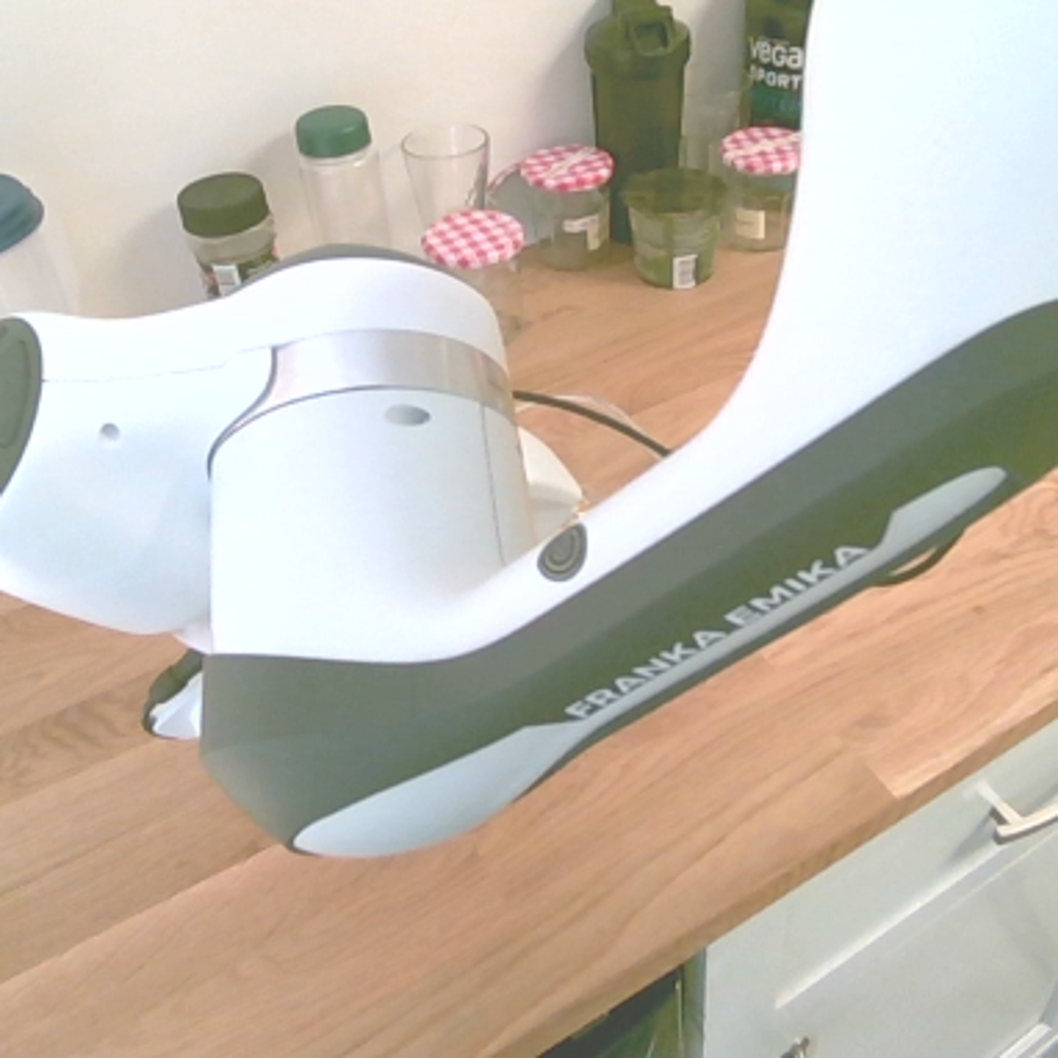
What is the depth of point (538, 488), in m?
0.47
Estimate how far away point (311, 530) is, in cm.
28.7
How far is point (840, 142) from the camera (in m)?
0.21
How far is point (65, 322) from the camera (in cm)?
31.9
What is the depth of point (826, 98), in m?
0.22
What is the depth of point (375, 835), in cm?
27.7
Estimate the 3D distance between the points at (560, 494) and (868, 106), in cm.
29.5
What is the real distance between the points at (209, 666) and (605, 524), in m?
0.28
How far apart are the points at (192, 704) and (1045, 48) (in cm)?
40.9
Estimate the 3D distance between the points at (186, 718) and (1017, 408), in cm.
38.0
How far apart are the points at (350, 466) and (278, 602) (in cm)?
4.0
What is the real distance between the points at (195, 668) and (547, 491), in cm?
16.3
